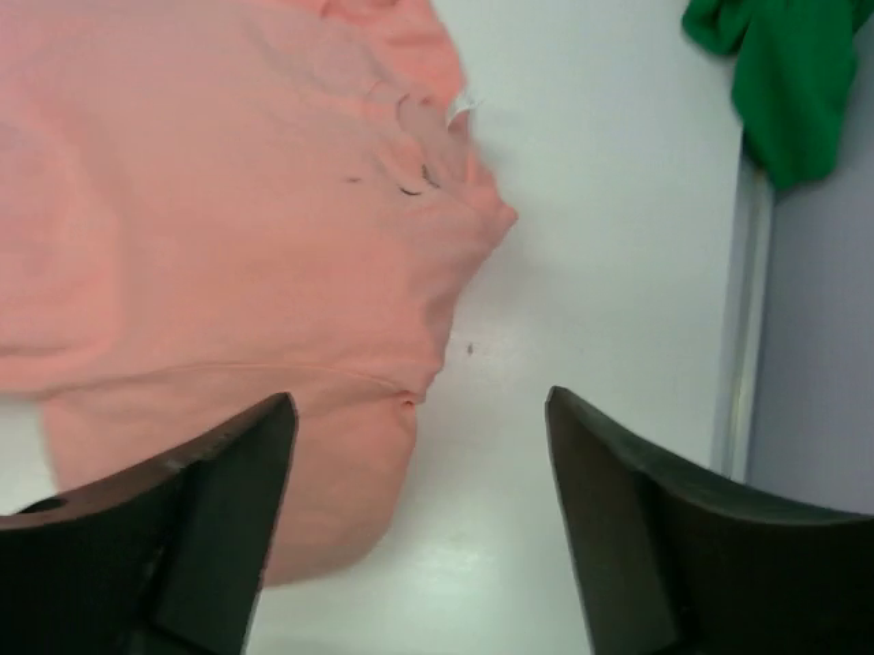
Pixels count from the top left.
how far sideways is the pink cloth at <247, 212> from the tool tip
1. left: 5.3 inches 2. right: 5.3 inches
1
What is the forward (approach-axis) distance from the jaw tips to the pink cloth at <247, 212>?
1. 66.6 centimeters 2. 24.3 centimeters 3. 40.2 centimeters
2
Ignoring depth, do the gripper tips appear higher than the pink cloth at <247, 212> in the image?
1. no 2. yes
1
